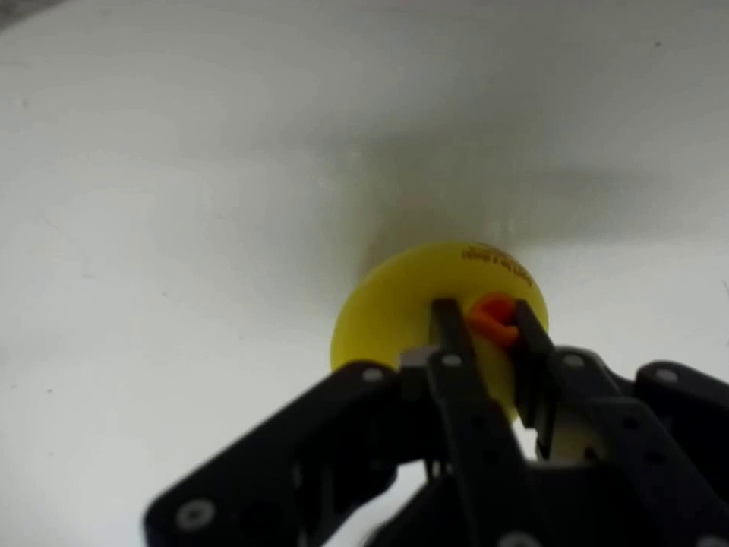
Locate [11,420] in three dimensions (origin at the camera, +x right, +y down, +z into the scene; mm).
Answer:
(-133, 56, 214)

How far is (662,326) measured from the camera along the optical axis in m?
0.21

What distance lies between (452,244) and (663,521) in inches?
4.43

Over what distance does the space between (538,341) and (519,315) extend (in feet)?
0.05

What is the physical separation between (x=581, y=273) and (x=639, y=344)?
39 mm

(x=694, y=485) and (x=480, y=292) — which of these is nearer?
(x=694, y=485)

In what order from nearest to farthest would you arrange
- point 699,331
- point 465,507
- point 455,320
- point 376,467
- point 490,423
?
point 465,507
point 490,423
point 376,467
point 455,320
point 699,331

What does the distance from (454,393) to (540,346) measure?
1.44 inches

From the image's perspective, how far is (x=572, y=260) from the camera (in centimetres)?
20.5

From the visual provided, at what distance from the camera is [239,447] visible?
98mm

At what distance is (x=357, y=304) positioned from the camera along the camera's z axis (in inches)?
7.05

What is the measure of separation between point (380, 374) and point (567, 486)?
0.04 m

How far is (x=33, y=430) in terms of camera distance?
0.714 feet

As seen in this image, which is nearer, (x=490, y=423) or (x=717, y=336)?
(x=490, y=423)

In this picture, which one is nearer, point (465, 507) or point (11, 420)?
point (465, 507)

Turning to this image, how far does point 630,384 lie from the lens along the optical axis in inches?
4.90

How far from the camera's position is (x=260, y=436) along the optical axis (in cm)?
10.1

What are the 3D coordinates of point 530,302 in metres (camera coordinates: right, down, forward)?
(0.052, 0.009, 0.172)

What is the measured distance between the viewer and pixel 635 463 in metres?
0.09

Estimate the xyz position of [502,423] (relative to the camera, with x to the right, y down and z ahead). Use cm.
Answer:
(2.4, 2.6, 9.7)

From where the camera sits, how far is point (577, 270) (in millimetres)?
207

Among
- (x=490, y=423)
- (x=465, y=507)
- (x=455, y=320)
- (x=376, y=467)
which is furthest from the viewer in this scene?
(x=455, y=320)

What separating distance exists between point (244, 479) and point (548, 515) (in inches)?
1.89
